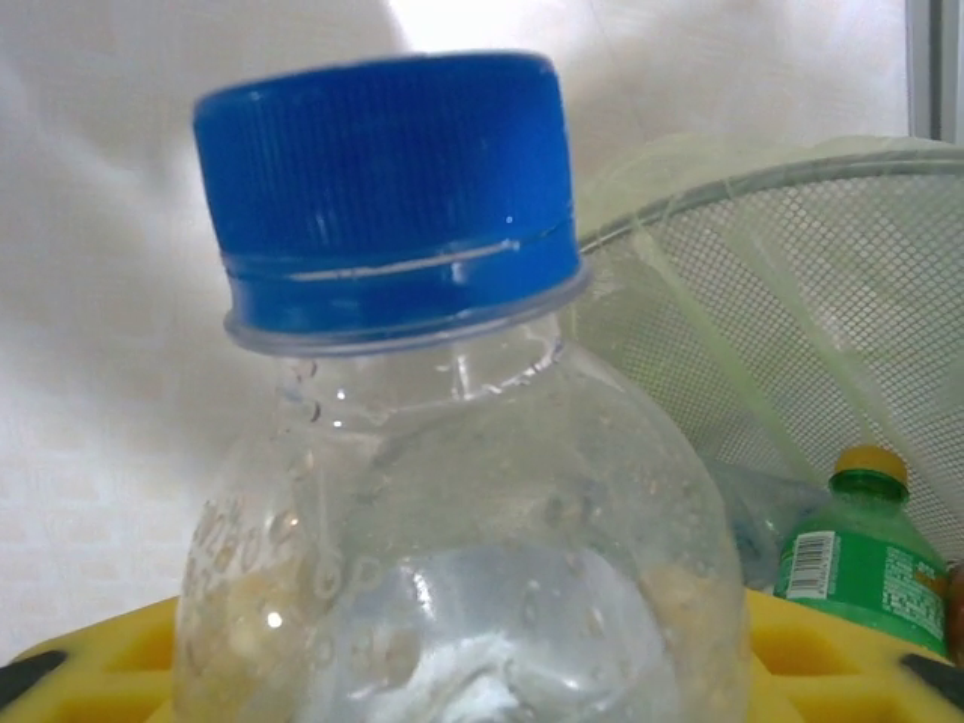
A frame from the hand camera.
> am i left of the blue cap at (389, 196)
No.
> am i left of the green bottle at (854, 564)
Yes.
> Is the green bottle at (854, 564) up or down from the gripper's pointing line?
Down.
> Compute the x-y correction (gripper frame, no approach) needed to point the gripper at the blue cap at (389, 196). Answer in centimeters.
Left 1.2 centimeters / up 6.0 centimeters.
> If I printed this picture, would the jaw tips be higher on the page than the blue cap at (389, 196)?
No.
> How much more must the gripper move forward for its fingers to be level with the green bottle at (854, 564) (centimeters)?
11.1 centimeters.
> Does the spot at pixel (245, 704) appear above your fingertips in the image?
No.
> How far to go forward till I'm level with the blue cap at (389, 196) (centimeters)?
0.6 centimeters.
